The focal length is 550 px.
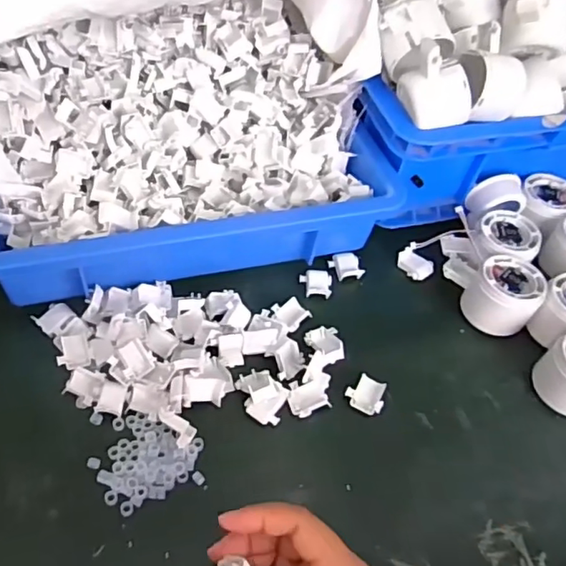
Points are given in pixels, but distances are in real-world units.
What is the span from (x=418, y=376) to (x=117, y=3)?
1.239 ft

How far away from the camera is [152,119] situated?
0.496m

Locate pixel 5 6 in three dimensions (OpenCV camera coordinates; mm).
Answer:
(-196, -193, 370)

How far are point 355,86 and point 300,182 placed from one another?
0.359 ft

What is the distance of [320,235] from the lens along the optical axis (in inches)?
19.75

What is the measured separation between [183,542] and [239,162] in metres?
0.331

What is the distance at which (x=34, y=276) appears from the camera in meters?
0.437

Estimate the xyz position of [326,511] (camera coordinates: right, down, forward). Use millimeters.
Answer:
(29, 167, 408)

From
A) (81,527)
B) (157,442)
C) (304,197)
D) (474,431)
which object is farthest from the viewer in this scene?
(304,197)

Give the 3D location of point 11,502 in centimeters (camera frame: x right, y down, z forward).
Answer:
(-19.3, 15.6, 37.1)

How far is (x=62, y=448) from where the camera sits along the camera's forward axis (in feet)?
1.306

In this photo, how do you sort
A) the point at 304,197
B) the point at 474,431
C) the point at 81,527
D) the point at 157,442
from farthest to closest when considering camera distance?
the point at 304,197 → the point at 474,431 → the point at 157,442 → the point at 81,527

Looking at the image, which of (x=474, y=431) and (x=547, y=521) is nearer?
(x=547, y=521)

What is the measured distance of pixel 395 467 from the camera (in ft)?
1.426

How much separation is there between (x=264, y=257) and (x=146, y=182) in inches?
5.06

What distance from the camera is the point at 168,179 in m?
0.503

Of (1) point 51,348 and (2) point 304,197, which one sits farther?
(2) point 304,197

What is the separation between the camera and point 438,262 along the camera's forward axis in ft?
1.822

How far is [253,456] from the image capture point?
0.425 meters

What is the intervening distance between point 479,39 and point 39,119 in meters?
0.396

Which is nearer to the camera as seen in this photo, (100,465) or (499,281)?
(100,465)

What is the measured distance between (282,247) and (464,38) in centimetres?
25.5

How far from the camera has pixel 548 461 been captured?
1.482 feet
